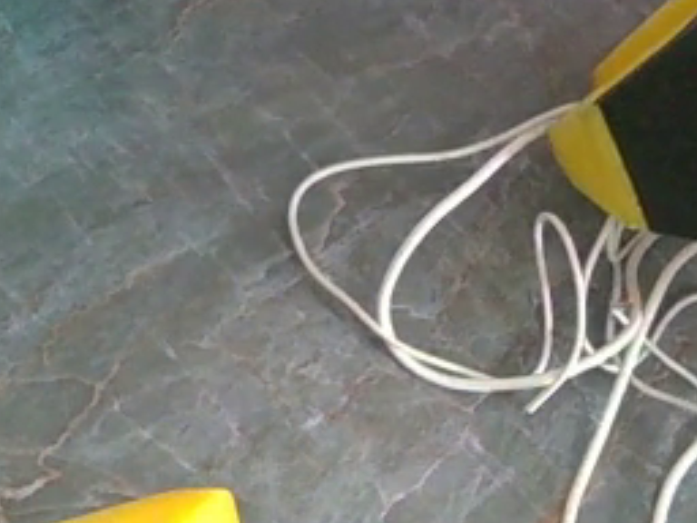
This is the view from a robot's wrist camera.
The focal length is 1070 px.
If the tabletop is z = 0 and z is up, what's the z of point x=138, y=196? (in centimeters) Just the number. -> 0.0
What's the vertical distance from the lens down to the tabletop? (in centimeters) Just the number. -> 24.1
